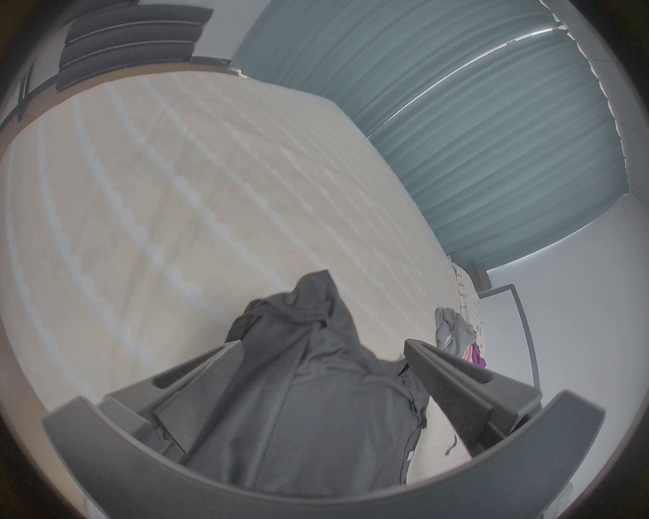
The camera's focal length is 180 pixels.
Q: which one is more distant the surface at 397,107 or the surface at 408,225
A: The surface at 397,107.
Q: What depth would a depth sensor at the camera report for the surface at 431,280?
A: Approx. 662 millimeters.
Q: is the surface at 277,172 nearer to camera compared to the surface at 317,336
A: No.
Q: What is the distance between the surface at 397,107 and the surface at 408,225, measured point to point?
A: Approx. 998 millimeters.
